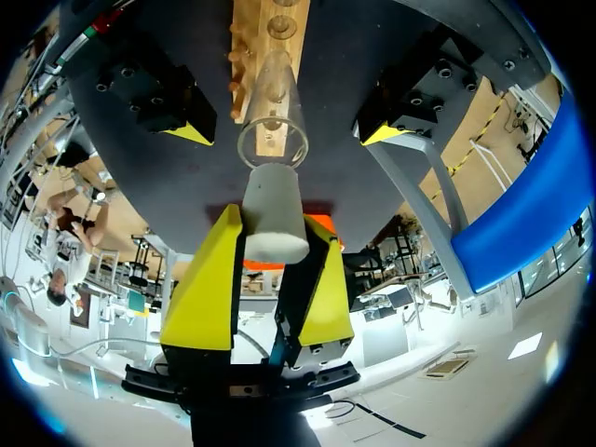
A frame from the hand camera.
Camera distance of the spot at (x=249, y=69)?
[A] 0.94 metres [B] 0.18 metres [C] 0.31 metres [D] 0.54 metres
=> [B]
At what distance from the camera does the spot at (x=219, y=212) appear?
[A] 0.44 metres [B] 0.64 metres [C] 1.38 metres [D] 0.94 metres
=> [A]
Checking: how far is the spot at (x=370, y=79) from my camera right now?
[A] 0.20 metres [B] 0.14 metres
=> [A]
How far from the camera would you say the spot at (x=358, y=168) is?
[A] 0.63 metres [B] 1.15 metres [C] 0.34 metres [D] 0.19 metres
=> [C]
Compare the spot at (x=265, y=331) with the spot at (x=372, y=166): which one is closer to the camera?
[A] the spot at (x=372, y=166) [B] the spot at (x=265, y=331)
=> [A]
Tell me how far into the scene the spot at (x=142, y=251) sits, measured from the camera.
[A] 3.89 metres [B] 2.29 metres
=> [B]
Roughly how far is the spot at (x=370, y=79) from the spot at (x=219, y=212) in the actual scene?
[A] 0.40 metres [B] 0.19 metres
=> [A]
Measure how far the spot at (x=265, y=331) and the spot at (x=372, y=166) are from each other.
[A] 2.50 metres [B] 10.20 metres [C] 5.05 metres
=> [C]
